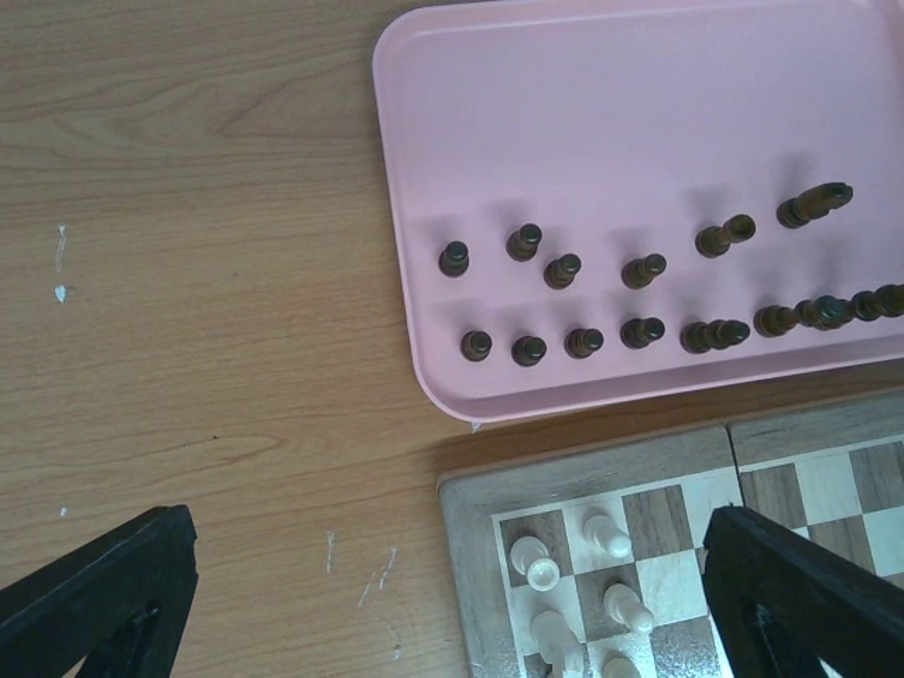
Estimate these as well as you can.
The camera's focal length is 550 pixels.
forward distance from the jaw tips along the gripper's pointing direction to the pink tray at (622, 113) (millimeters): 257
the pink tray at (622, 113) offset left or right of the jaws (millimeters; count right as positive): 95
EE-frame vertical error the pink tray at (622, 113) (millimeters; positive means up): 58
